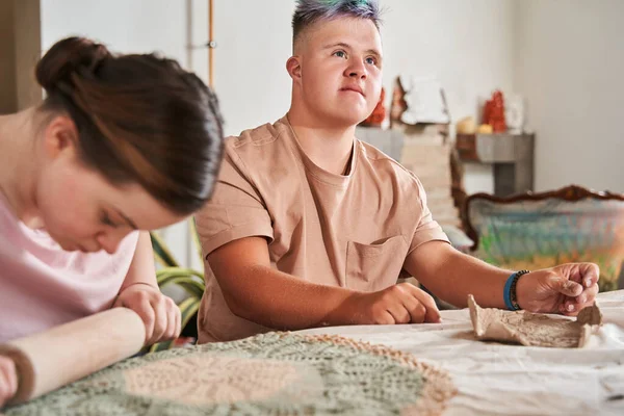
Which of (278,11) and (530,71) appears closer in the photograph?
(278,11)

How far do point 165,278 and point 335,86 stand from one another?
1.57m

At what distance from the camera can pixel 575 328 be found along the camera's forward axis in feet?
3.42

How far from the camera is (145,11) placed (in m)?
3.42

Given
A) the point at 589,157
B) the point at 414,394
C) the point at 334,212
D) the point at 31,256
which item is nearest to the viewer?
the point at 414,394

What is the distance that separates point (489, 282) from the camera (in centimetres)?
134

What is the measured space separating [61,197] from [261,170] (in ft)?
2.14

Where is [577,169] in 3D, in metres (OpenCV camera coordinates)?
(1.93, -0.28, 4.98)

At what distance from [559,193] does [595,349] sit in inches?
77.1

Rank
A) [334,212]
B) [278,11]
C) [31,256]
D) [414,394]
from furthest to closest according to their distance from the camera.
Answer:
1. [278,11]
2. [334,212]
3. [31,256]
4. [414,394]

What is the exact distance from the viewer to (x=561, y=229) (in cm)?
273

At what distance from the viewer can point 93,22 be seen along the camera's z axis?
10.5 ft

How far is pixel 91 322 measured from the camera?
0.81 m

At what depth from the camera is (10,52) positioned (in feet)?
13.5

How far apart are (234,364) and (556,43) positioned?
4.91 m

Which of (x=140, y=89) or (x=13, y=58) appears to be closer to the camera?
(x=140, y=89)

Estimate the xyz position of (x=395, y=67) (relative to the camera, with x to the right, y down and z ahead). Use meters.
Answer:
(0.58, -0.97, 4.70)

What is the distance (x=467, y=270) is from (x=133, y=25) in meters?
2.53

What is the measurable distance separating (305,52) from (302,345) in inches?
31.7

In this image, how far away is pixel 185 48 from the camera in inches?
142

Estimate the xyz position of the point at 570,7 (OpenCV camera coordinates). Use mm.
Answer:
(1874, -1452, 4957)

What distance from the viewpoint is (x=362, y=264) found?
1457 mm
